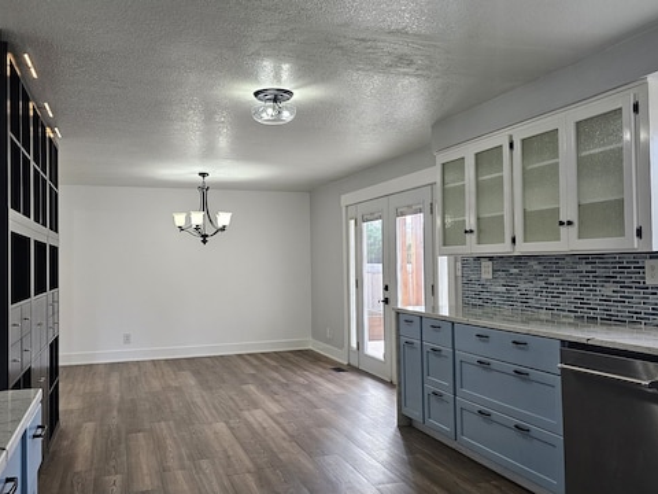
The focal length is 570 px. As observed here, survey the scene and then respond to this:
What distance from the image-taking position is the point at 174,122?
157 inches

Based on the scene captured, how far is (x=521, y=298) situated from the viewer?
3.79 m

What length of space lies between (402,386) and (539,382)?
4.73ft

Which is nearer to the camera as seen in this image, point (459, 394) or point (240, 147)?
point (459, 394)

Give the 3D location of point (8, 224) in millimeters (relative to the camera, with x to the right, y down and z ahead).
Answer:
(-1399, -99, 2463)

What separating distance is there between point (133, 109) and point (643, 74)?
9.35ft

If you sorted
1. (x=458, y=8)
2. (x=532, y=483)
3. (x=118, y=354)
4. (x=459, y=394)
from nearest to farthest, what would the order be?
(x=458, y=8), (x=532, y=483), (x=459, y=394), (x=118, y=354)

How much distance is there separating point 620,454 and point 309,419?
2.48 meters

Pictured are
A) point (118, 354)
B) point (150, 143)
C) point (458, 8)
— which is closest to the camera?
point (458, 8)

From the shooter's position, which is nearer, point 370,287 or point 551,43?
point 551,43

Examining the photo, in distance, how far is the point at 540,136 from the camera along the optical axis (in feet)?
10.5

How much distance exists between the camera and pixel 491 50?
278 centimetres

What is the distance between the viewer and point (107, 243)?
22.7ft

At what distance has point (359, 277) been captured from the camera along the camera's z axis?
640cm

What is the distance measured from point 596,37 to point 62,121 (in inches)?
130

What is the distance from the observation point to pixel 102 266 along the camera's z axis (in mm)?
6908

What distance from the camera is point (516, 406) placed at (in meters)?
2.95

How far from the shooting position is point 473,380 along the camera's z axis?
3294 mm

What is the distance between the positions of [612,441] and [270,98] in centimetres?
247

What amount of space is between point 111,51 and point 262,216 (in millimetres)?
5045

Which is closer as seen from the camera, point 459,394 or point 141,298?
point 459,394

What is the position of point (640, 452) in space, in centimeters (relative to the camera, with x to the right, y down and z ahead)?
(123, 81, 228)

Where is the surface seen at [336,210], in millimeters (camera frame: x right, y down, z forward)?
(91, -444, 6985)
